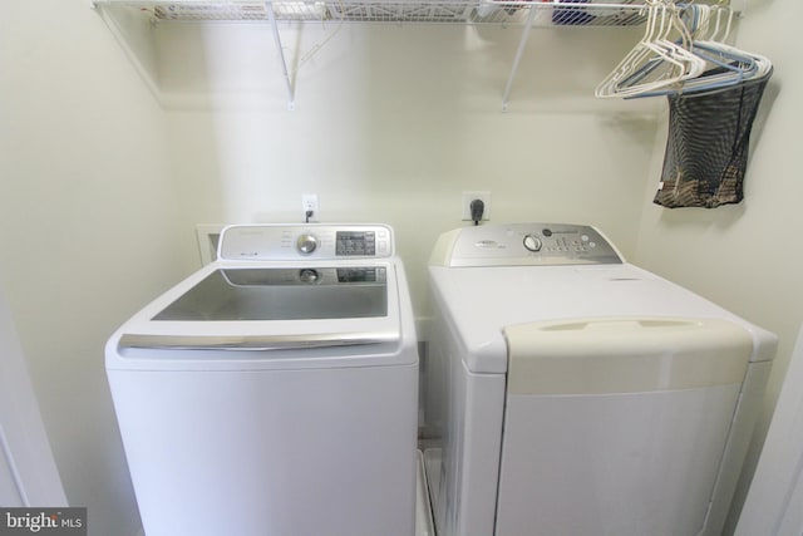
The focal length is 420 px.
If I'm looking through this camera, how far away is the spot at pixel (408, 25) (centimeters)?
150 cm

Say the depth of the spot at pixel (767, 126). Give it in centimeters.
116 cm

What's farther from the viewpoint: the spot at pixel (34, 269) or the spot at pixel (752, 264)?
The spot at pixel (752, 264)

